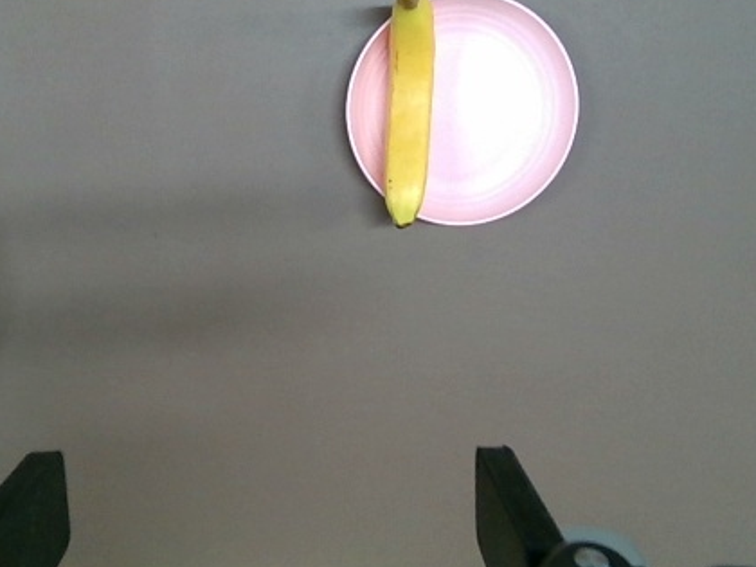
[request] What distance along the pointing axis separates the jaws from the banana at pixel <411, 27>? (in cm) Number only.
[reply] 39.0
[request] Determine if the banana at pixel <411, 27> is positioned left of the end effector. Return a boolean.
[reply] False
